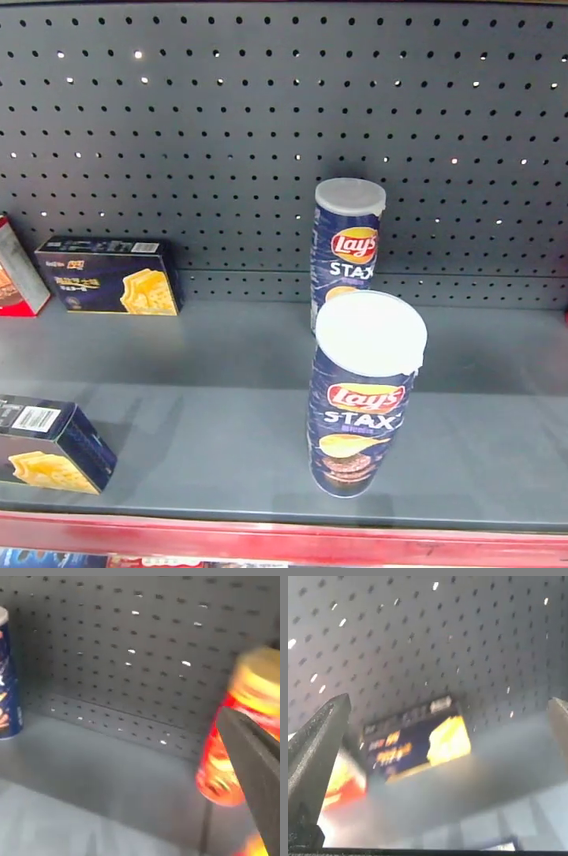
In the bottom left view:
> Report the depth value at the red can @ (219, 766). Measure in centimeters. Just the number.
41.8
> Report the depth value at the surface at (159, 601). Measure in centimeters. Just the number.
37.4
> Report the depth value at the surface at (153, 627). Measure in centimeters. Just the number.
39.6
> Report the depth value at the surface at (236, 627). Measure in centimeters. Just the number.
37.3
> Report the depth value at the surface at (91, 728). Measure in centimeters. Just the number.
52.8
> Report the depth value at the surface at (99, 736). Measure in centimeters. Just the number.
51.8
